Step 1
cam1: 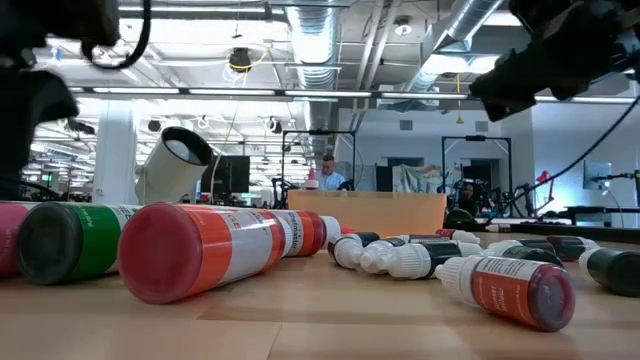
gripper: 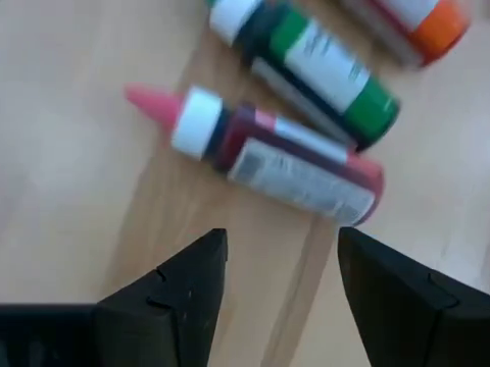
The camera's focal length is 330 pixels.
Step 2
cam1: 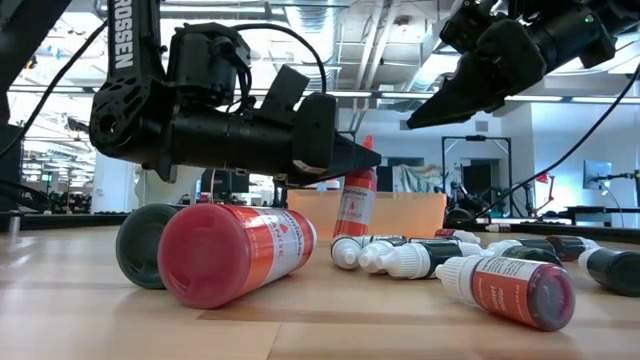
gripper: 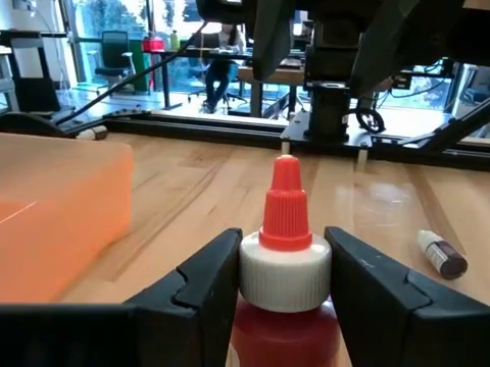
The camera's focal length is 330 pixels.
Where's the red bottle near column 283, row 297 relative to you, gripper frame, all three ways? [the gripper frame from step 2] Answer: left by 2 millimetres; down by 1 millimetre; back by 25 millimetres
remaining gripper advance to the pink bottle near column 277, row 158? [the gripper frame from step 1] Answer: approximately 36 millimetres
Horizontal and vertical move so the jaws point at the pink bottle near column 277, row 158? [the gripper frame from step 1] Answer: left by 1 millimetre; up by 20 millimetres
